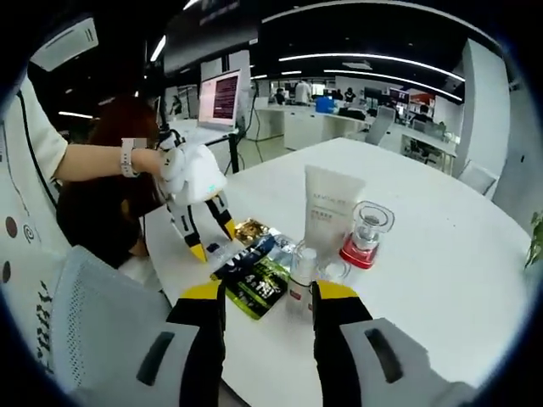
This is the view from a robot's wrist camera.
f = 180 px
Which of these is closer to the viewer: the white tube at 329,212 or the lit monitor at 219,93?
the white tube
How far is the small white bottle at 301,280 from me, looking through this camera in millimetres?
171 mm
the depth at the spot at pixel 174,182 in millimetres?
173 mm
Tell me the distance from the viewpoint to the spot at pixel 198,295. Answer in millimetres.
86 mm
What's the range from the camera to the spot at pixel 327,119 in millimetres?
2346 mm
camera to the spot at pixel 242,106 distance pls
Answer in millimetres.
3519 mm
If you measured straight from the small white bottle at 301,280 to the white tube at 329,212 with a ruler, what would you get in millimetres?
75 mm
